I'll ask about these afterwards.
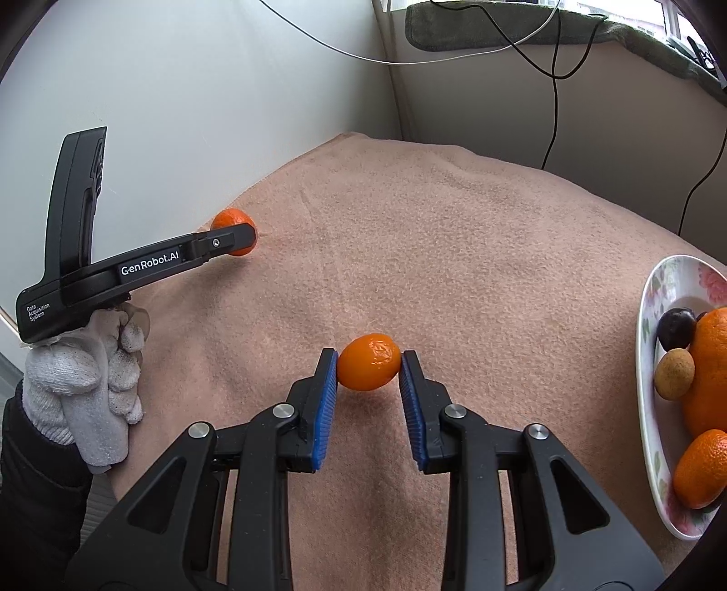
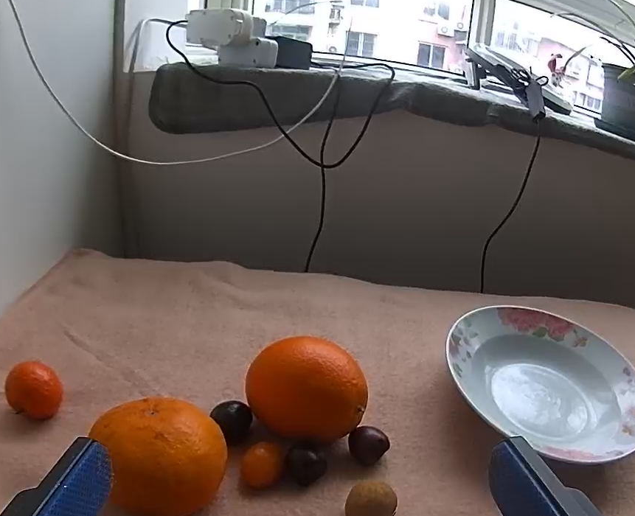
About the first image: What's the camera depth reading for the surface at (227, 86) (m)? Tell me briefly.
Approximately 0.211 m.
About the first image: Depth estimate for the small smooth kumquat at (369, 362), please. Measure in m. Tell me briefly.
Somewhere near 0.116 m.
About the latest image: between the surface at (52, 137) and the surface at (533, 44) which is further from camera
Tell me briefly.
Farther: the surface at (533, 44)
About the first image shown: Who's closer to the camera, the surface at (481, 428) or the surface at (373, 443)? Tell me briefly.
Should be the surface at (481, 428).
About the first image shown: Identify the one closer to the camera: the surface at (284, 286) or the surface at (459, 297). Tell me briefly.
The surface at (459, 297).
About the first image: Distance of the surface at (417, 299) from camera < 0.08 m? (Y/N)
N
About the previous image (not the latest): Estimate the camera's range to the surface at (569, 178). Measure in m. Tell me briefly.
I'd say 0.294 m.
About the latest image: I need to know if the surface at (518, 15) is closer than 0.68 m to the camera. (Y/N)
N
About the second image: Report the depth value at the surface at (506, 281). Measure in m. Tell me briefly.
Approximately 0.603 m.
